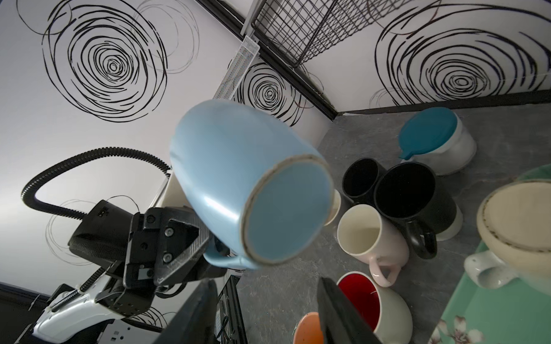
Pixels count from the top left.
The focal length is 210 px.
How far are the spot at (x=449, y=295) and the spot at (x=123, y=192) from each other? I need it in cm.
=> ~82.3 centimetres
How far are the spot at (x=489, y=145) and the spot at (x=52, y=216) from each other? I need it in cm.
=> ~106.8 centimetres
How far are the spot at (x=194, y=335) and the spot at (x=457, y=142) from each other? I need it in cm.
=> ~41.4 centimetres
